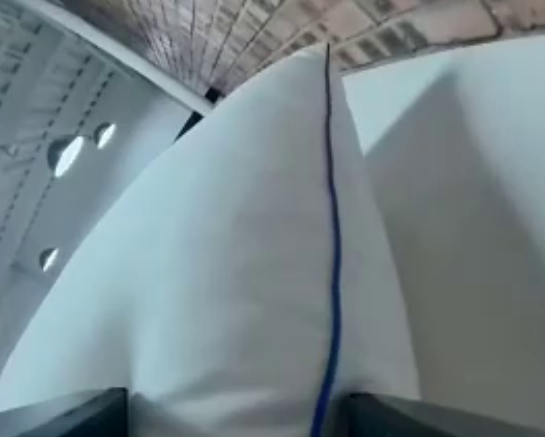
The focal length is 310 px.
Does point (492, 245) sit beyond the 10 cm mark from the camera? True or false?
true
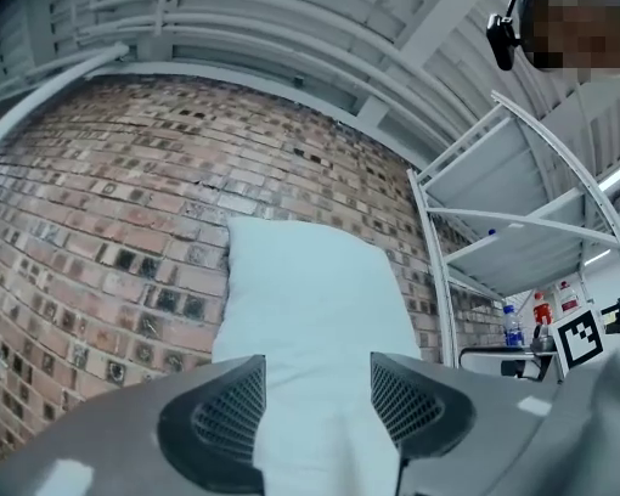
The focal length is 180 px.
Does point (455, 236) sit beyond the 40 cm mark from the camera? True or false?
true
